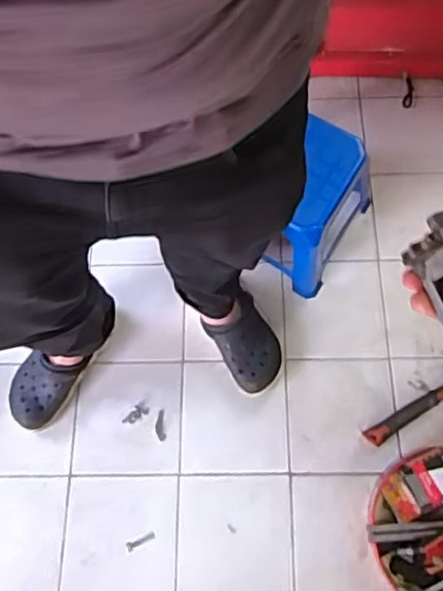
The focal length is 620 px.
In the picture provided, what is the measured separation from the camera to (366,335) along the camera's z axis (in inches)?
48.50

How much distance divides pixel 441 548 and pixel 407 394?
249mm

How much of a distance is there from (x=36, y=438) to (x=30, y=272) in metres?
0.713

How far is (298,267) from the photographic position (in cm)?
111.1

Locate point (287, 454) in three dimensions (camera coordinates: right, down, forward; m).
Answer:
(0.121, 0.279, 1.186)

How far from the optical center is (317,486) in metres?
1.165

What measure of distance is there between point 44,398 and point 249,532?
1.406 ft

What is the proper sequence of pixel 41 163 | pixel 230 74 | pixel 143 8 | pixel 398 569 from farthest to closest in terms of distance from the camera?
pixel 398 569 → pixel 41 163 → pixel 230 74 → pixel 143 8

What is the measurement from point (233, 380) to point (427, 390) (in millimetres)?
359

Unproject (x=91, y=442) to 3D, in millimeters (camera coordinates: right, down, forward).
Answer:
(-237, 258, 1195)

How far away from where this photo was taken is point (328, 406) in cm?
119.4

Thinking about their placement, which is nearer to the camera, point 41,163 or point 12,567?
point 41,163

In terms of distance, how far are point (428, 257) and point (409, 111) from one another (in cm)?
109.7

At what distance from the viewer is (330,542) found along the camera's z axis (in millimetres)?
1138

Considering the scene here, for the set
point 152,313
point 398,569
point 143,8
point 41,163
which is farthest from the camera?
point 152,313

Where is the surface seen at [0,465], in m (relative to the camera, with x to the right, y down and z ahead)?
(-0.399, 0.298, 1.193)

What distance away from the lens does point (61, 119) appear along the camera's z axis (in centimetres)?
33.1

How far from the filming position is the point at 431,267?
353 millimetres

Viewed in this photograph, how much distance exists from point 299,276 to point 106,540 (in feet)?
1.854

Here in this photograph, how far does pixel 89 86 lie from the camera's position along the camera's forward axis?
0.300m

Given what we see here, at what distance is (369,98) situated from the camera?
1.353 meters
